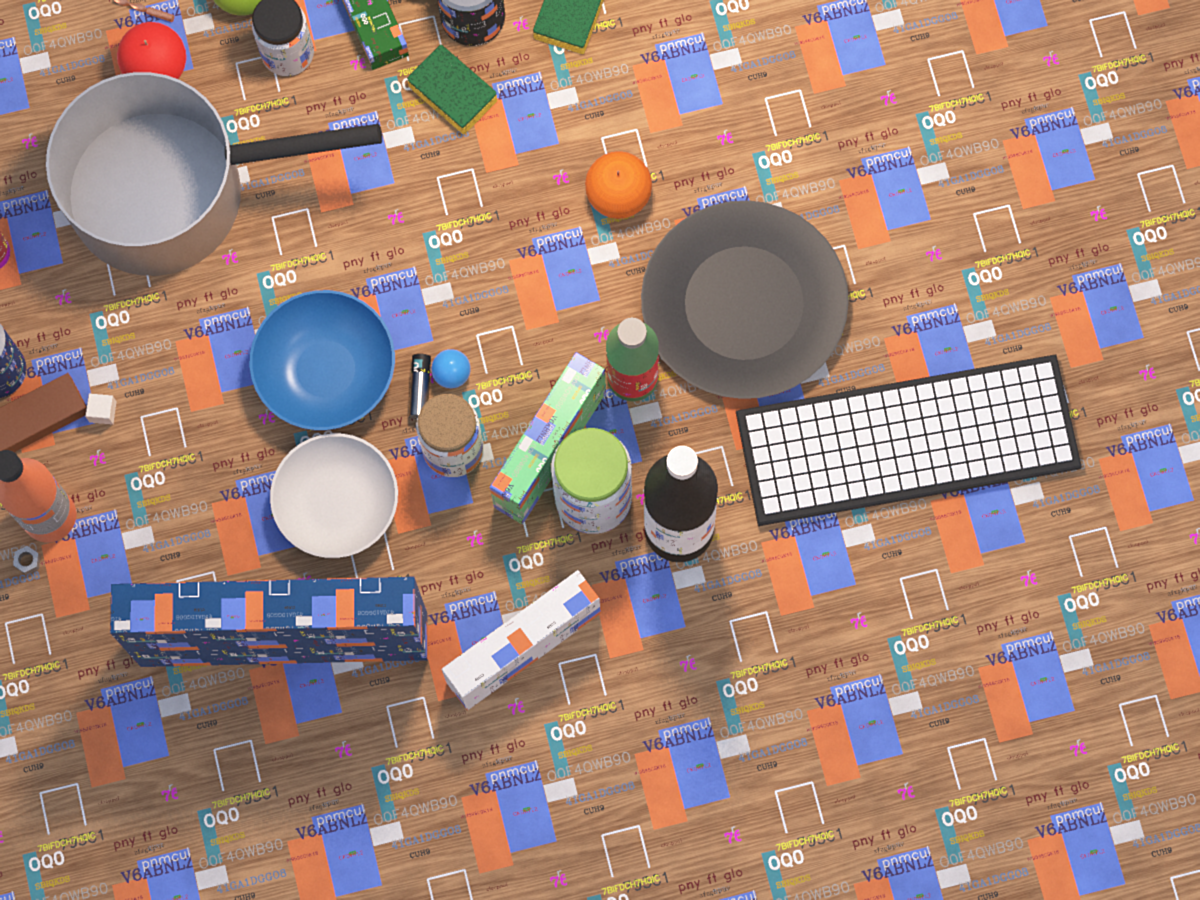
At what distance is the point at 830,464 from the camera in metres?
3.28

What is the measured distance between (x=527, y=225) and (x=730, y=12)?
0.34 meters

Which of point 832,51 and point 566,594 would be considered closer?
point 566,594

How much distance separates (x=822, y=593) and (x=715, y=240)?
41.4 cm

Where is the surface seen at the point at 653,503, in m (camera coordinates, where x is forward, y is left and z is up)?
(3.085, -0.055, -0.055)

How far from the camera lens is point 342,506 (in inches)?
129.36

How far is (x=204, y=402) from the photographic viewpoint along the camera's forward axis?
3.32 metres

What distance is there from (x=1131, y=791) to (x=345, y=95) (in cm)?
116.3

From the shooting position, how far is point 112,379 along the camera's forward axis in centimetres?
333.0

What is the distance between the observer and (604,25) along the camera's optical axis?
342.5 centimetres

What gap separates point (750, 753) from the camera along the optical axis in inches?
126.60

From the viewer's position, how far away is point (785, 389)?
10.808 ft

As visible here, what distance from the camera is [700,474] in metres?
3.06

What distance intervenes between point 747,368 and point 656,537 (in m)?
0.24

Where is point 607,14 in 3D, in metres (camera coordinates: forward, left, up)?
(3.428, -0.009, 0.495)

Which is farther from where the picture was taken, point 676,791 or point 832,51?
point 832,51

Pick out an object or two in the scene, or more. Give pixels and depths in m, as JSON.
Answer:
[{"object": "box", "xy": [522, 640], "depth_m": 3.164}, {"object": "bowl", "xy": [322, 360], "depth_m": 3.327}]
